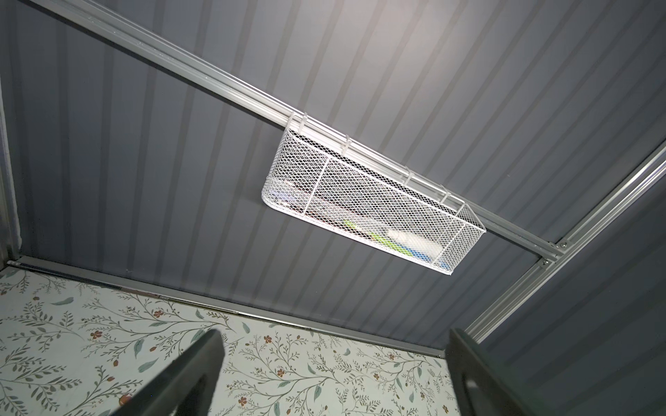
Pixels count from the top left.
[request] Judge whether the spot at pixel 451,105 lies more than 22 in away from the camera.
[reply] no
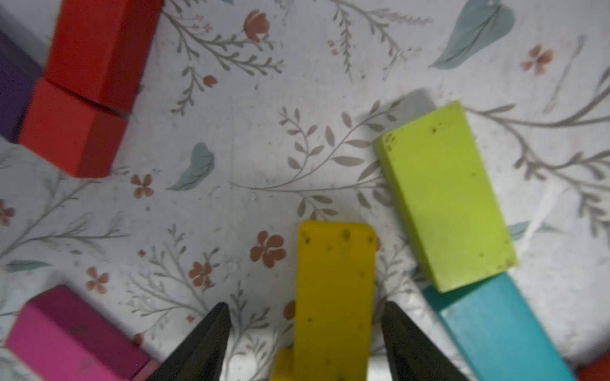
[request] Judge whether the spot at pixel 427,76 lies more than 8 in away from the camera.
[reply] no
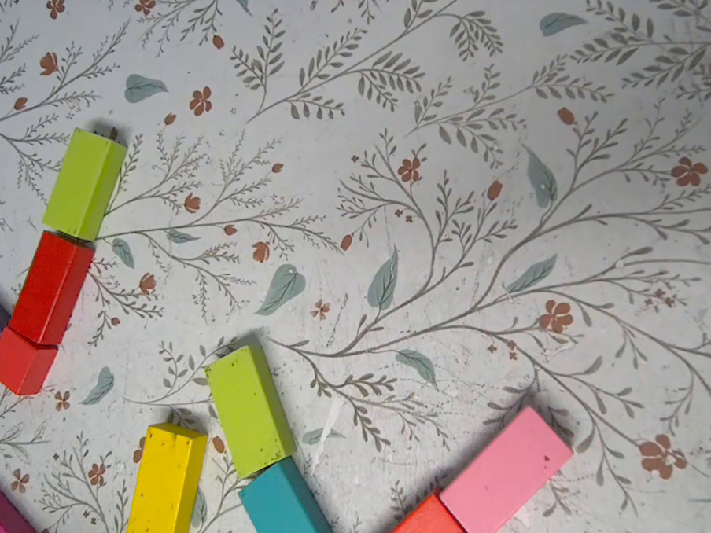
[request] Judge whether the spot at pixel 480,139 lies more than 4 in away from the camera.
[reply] yes
